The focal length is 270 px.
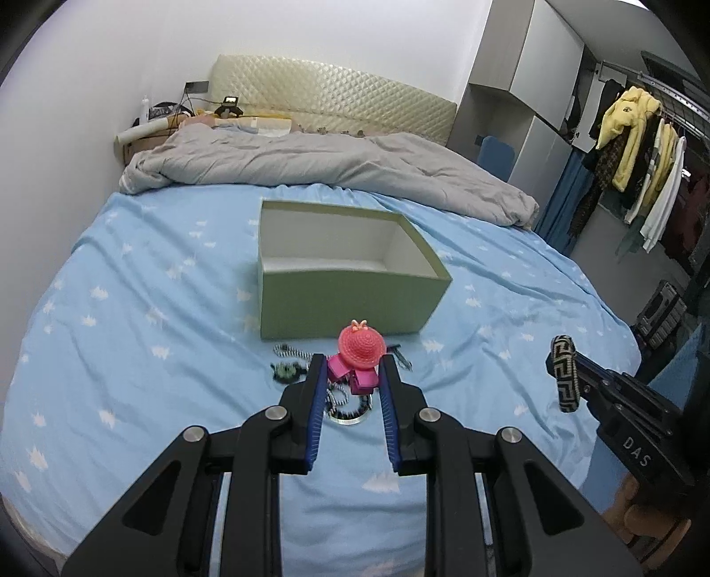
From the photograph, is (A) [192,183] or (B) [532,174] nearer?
(A) [192,183]

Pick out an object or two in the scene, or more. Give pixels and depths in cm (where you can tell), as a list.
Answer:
- pink hat-shaped hair clip [360, 345]: 12.6 cm
- rack [674, 94]
- grey duvet [320, 164]: 72.4 cm
- open green box [341, 293]: 30.6 cm

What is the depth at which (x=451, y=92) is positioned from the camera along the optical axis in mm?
1591

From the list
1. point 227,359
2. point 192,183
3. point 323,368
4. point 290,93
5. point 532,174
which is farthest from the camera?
point 532,174

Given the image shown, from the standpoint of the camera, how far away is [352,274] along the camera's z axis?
0.965 ft

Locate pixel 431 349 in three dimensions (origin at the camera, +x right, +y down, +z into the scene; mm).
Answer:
(118, 85, 383)

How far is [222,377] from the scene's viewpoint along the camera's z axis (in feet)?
0.876

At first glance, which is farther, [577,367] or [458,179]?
[458,179]

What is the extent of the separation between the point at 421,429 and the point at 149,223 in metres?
0.600

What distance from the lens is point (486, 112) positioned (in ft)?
5.516

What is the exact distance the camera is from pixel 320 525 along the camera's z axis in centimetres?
17.5

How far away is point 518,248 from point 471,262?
1.296ft

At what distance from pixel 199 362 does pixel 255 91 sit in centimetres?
169.7

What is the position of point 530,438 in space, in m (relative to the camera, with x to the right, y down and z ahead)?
(0.250, 0.204, 0.279)

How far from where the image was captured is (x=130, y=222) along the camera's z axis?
0.428 meters

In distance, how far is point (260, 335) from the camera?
316 mm

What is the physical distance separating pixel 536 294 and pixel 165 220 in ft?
2.907

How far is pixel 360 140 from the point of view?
127.6 centimetres
